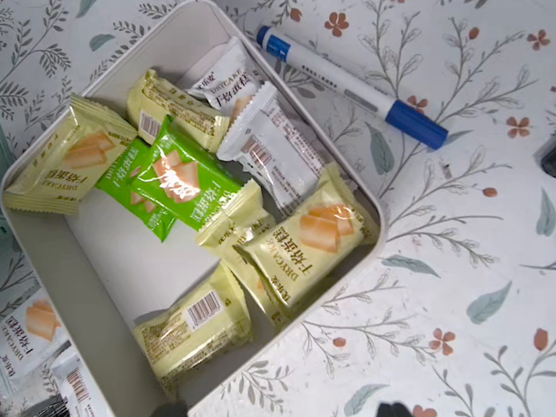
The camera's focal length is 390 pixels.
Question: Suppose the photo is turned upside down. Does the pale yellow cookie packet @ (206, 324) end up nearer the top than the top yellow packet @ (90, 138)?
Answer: yes

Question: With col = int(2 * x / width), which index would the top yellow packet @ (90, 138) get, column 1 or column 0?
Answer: column 0

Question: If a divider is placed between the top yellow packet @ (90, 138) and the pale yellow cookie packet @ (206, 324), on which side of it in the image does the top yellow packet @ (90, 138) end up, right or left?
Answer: left

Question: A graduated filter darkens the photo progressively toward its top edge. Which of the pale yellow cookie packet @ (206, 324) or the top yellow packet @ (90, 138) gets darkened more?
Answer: the top yellow packet

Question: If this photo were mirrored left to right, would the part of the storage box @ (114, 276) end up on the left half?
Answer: no

